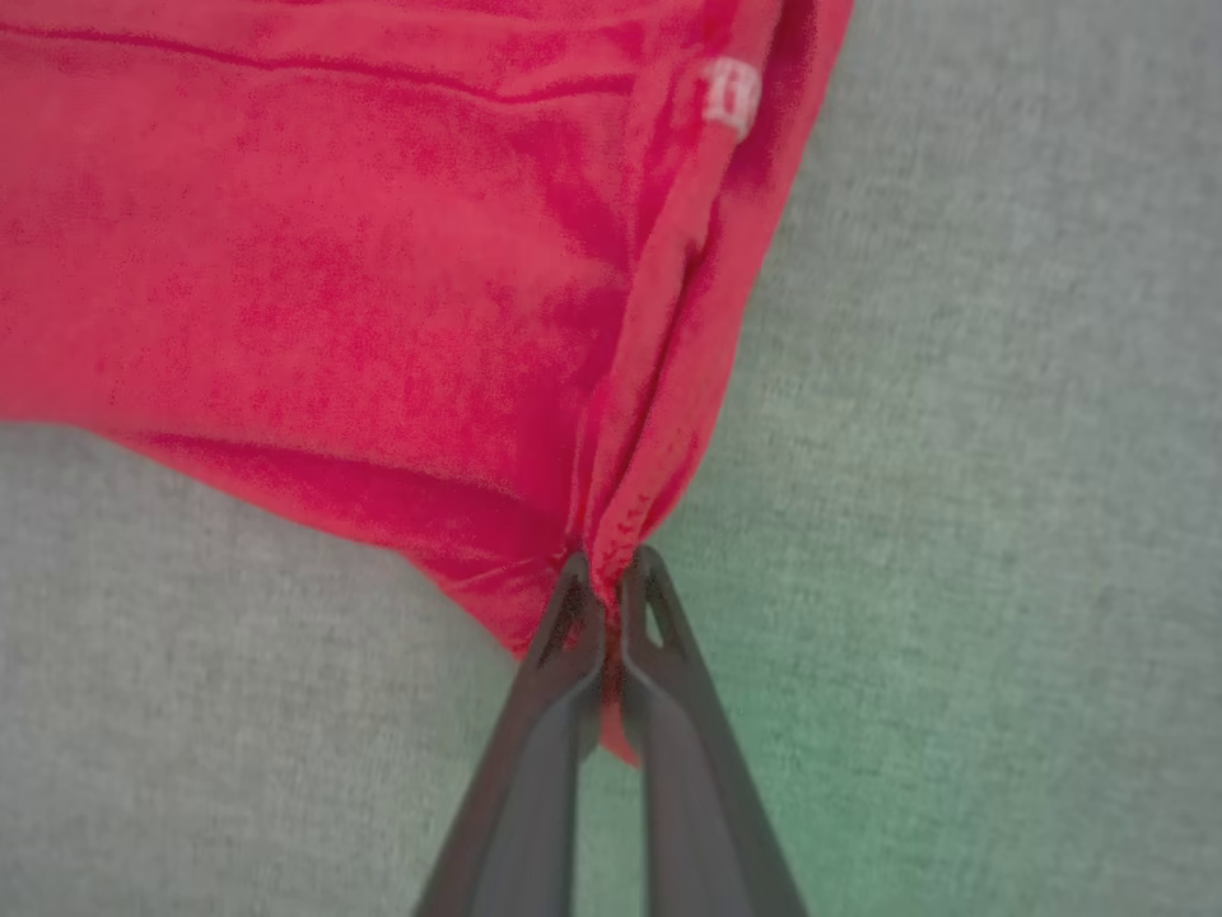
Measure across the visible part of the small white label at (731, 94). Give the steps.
Physical span: about 1.0 cm
Endpoints: (731, 57), (731, 129)
Apparent span = 129 - 57 = 72 px
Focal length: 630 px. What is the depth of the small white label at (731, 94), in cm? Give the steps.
Distance = focal length * physical span / apparent span = 630 * 1.0 / 72 = 8.8 cm
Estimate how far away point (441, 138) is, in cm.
9.9
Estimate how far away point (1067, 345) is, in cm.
10.1
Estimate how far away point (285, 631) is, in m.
0.106
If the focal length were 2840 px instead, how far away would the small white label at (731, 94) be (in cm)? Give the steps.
Distance = focal length * physical span / apparent span = 2840 * 1.0 / 72 = 39.4 cm
